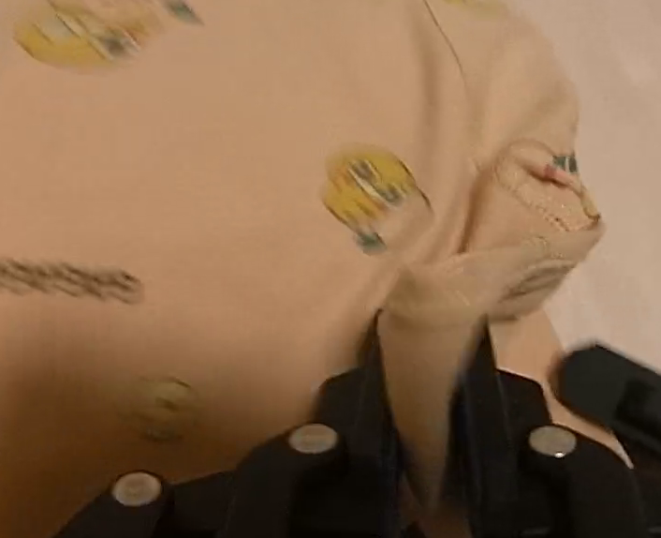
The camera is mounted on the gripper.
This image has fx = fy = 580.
Judging from the image, how far is the spot at pixel (144, 220) from the spot at pixel (582, 391)?
a) 203mm
b) 111mm
Answer: b
Range to the spot at pixel (144, 220)?
a) 66mm
b) 99mm
Answer: b
Estimate the camera's range to the spot at pixel (376, 530).
a) 34mm
b) 69mm
Answer: b
How much extra distance from the camera does the spot at pixel (621, 345) have compared with the spot at pixel (99, 377)?
a) 136mm
b) 254mm
c) 73mm
Answer: c
Guess how far the spot at pixel (582, 391) is from the lens.
a) 136mm
b) 77mm
Answer: a
